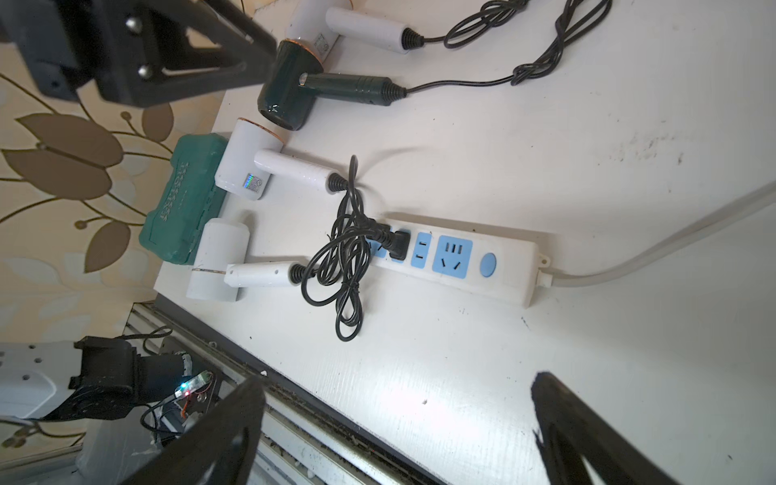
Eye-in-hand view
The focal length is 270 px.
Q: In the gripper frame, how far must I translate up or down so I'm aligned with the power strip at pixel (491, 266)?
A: 3.5cm down
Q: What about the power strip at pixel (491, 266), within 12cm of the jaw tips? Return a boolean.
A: False
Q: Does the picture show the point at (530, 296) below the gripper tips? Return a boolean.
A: False
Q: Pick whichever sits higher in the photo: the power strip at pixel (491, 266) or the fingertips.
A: The power strip at pixel (491, 266)
